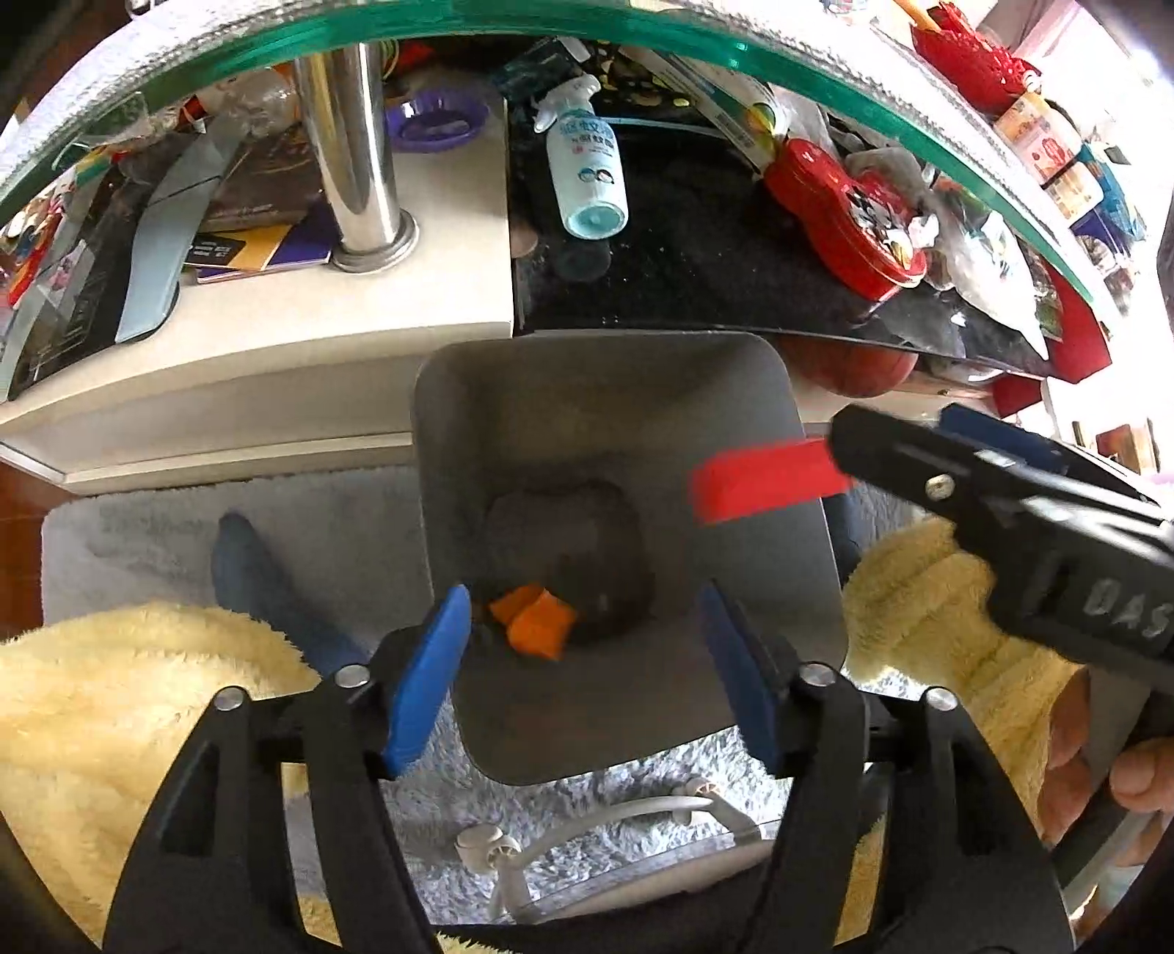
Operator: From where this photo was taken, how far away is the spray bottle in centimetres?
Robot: Close to 21.3 cm.
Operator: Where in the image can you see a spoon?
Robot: No spoon in view, so I can't say.
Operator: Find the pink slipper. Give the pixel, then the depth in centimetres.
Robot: I'd need a view that shows the pink slipper, and this one doesn't.
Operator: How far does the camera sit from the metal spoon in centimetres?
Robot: I can't spot any metal spoon.
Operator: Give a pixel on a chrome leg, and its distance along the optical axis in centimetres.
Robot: (360, 147), 13.8 cm
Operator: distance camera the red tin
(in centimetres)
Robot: Close to 25.5 cm.
